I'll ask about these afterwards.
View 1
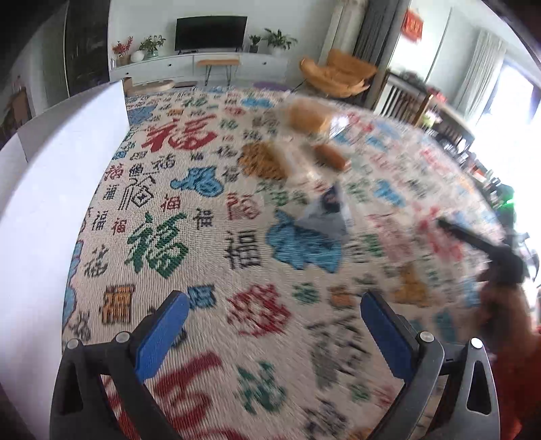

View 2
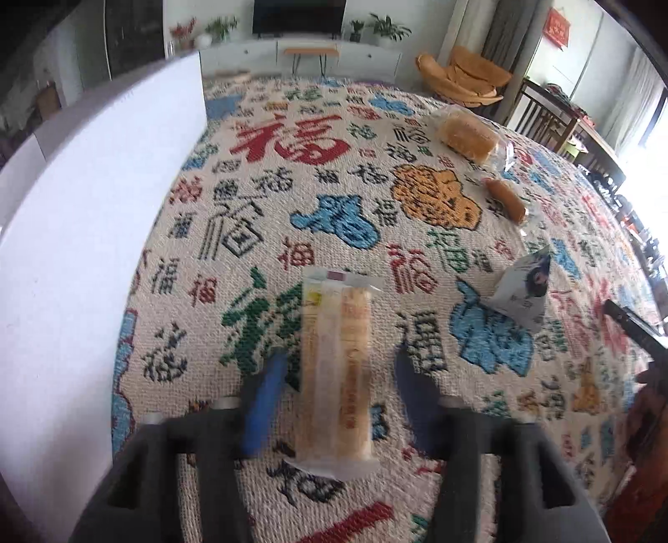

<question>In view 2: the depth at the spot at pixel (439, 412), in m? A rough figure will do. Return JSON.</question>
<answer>{"result_m": 0.07}</answer>
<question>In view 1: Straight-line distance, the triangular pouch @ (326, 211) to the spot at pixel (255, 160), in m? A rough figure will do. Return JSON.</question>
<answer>{"result_m": 0.13}</answer>
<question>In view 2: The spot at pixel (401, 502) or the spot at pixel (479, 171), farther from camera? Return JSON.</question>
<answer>{"result": "spot at pixel (479, 171)"}</answer>
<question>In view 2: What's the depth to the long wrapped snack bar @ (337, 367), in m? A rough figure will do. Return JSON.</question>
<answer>{"result_m": 0.11}</answer>
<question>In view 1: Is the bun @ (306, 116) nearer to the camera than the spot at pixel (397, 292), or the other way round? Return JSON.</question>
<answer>{"result": "spot at pixel (397, 292)"}</answer>
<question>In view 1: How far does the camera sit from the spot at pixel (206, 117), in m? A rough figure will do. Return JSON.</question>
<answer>{"result_m": 0.33}</answer>
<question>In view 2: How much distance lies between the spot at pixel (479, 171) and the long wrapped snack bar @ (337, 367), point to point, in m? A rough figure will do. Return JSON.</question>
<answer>{"result_m": 0.28}</answer>
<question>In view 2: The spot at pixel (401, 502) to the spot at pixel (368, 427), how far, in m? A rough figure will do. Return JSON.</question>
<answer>{"result_m": 0.05}</answer>
